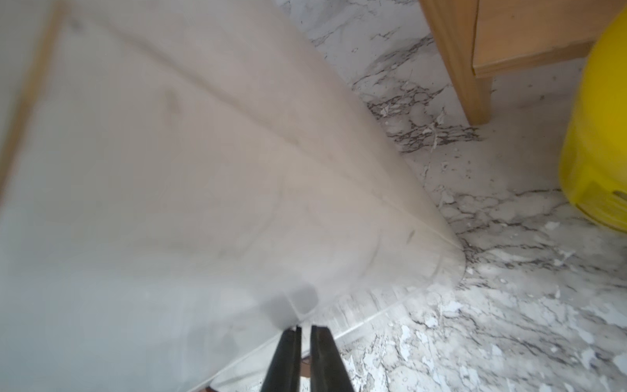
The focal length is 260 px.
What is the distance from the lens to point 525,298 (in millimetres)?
177

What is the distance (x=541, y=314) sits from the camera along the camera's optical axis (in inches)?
6.76

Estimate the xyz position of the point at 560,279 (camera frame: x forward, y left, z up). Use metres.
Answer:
(0.171, -0.151, -0.048)

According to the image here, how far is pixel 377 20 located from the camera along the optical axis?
0.989 feet

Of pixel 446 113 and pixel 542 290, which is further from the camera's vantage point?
pixel 446 113

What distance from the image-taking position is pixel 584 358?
0.517 ft

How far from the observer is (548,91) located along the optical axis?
19.6cm

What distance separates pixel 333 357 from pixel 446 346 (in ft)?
0.522

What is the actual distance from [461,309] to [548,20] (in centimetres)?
16.9

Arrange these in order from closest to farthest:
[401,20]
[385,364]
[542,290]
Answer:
[542,290], [385,364], [401,20]

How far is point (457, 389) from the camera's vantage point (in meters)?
0.186

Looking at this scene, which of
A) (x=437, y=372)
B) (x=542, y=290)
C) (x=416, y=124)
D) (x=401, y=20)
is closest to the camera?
(x=542, y=290)

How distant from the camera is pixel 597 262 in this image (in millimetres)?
164

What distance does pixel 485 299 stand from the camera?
7.44 inches

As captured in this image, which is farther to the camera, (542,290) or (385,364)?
(385,364)

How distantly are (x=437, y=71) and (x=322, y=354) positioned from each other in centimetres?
25.1

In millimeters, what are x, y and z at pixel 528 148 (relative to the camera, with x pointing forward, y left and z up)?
(195, -151, 31)

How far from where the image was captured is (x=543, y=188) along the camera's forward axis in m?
0.185

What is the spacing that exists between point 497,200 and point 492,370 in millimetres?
106

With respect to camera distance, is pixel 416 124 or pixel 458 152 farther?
pixel 416 124

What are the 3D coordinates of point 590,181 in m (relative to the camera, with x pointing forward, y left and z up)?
(0.125, -0.123, 0.006)

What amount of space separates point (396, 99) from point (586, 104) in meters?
0.177

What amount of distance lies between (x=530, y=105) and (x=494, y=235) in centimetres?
9.2
